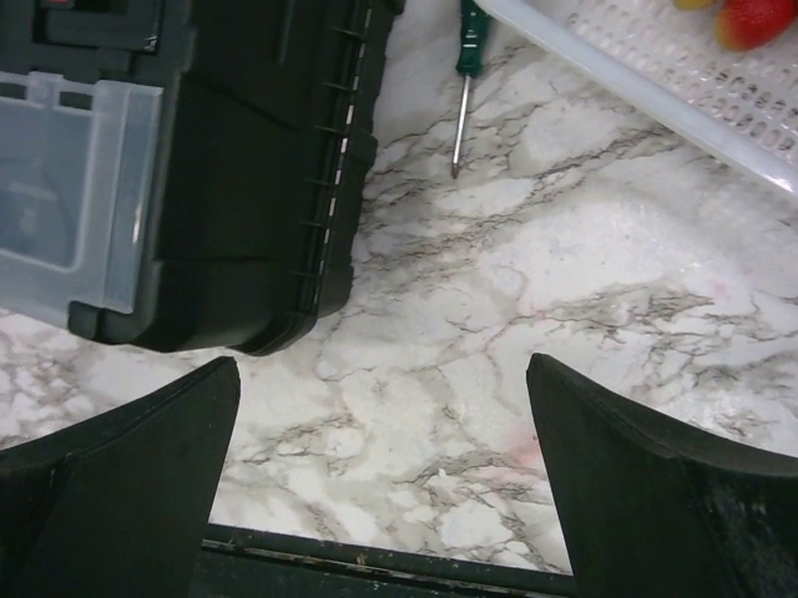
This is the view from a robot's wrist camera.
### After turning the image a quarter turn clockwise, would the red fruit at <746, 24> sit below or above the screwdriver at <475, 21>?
below

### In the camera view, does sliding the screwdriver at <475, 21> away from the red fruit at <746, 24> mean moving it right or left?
left

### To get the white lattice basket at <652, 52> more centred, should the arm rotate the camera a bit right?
yes

